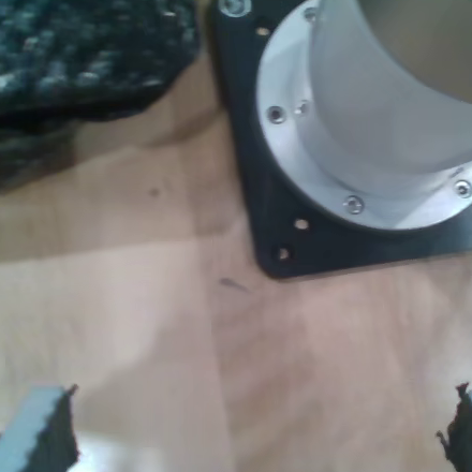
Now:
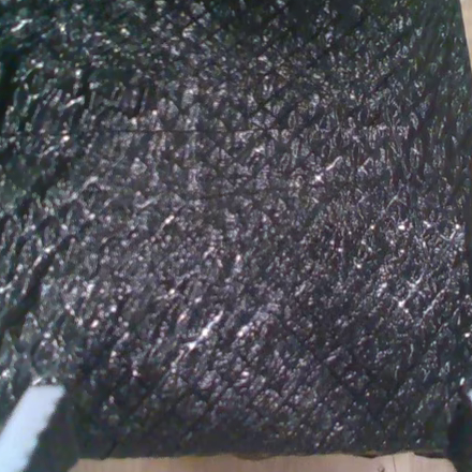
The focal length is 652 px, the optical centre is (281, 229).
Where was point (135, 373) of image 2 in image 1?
out of view
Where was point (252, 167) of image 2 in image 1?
out of view
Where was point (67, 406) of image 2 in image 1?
on the gripper
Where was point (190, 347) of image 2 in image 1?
out of view
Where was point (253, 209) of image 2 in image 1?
out of view
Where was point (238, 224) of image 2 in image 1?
out of view
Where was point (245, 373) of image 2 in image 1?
out of view
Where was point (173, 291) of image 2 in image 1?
out of view
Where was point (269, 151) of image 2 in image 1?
out of view
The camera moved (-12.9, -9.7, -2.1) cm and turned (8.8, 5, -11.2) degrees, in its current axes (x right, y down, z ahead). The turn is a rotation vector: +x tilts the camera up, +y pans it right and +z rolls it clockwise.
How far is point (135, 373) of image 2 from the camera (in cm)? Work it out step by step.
Same point in image 1: out of view, so can't triangulate
Estimated depth ≈ 19.7 cm
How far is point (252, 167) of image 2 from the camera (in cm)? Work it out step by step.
Same point in image 1: out of view, so can't triangulate
Estimated depth ≈ 23.6 cm
